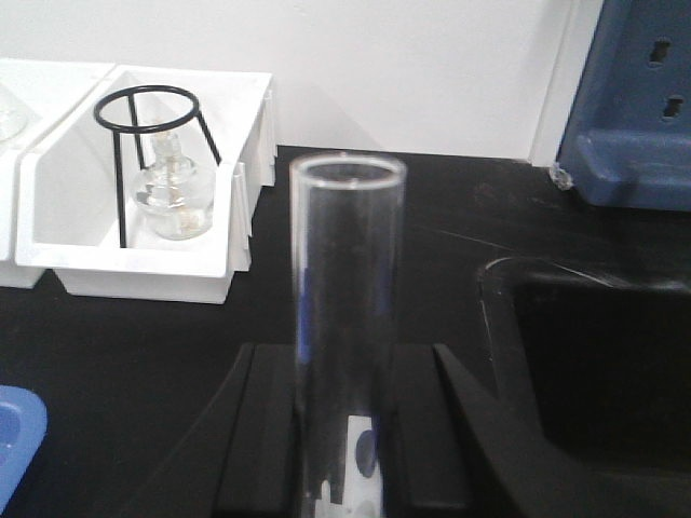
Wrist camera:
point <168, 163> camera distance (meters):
0.463
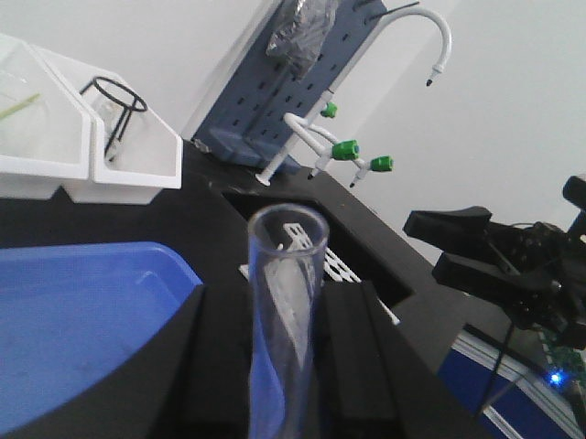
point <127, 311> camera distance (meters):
0.481
